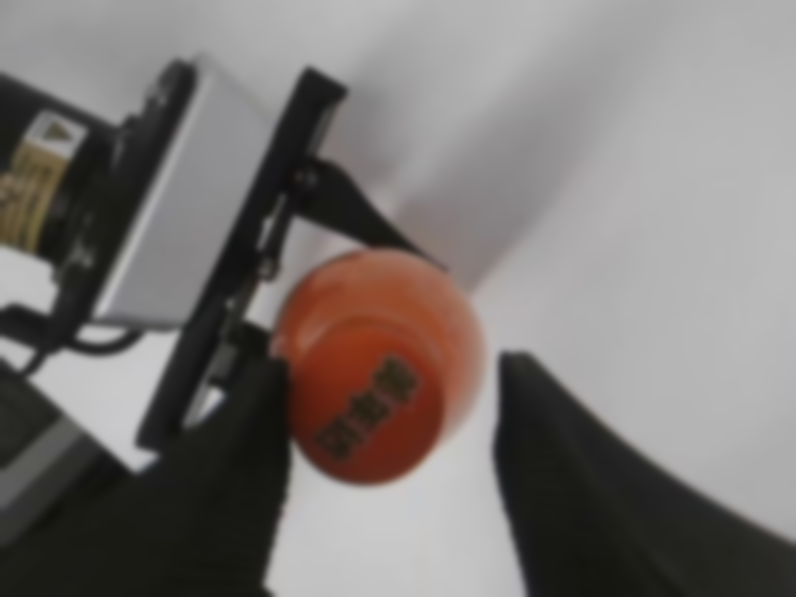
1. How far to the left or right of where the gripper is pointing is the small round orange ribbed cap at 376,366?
0.3cm to the left
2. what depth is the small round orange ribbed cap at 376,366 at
About 10.9cm
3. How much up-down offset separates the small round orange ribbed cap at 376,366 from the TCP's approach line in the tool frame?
1.3cm up
